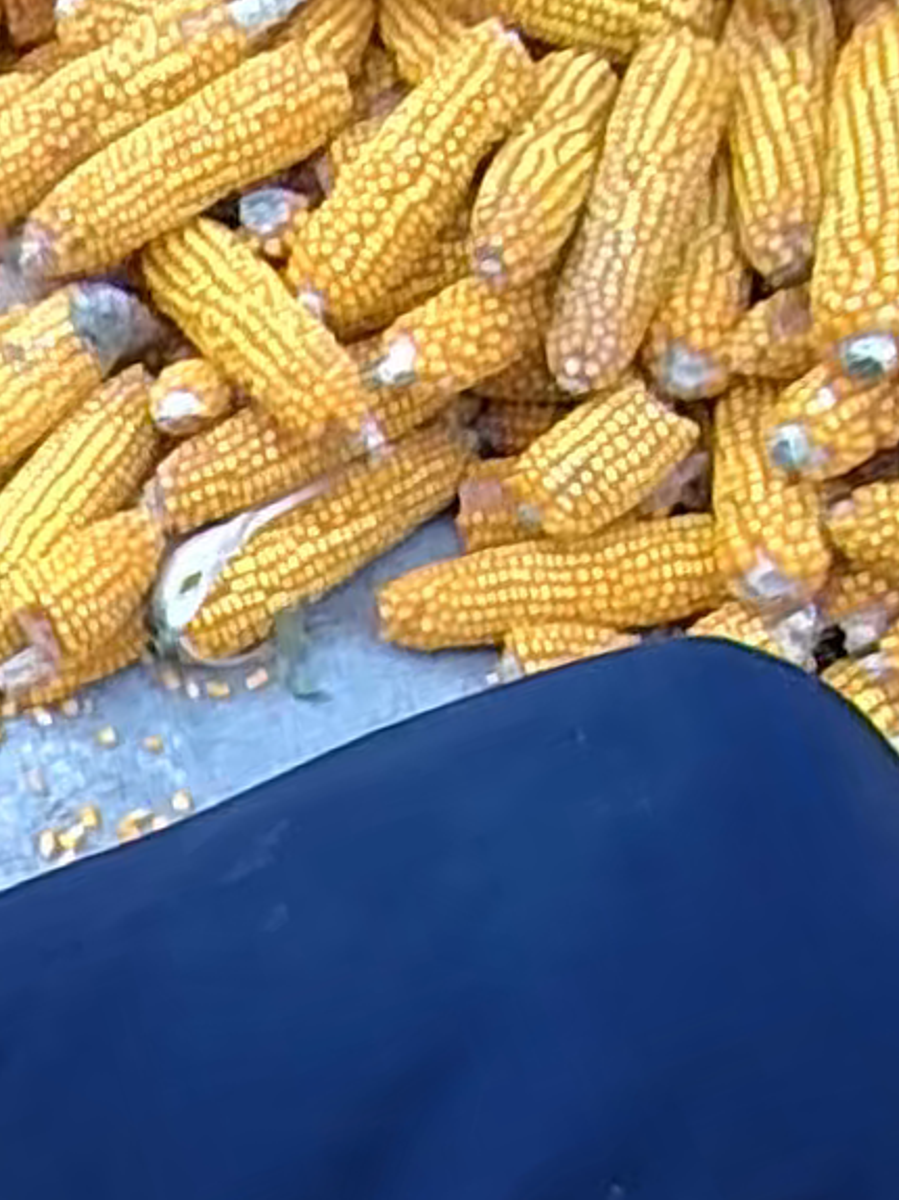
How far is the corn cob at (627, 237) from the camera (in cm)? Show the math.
Edges: (691, 34), (579, 399)
True span ≈ 17.5 cm
Apparent span = √((691 − 579)² + (399 − 34)²) = 382 px
Focal length ≈ 1570 px
Distance = focal length × true span ÷ apparent span = 1570 × 17.5 ÷ 382 = 71.9 cm
